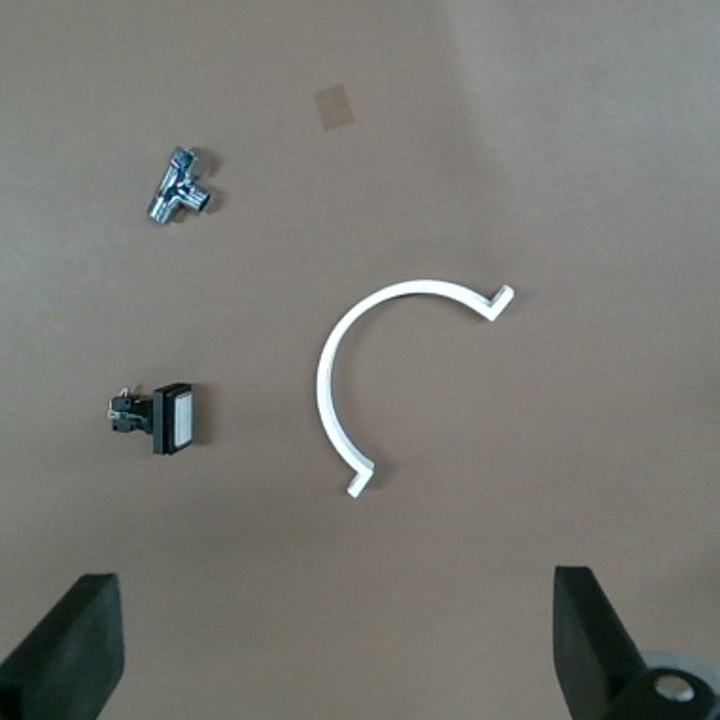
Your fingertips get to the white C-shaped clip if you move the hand 8.4 cm to the right, 2.9 cm up and 37.9 cm forward.
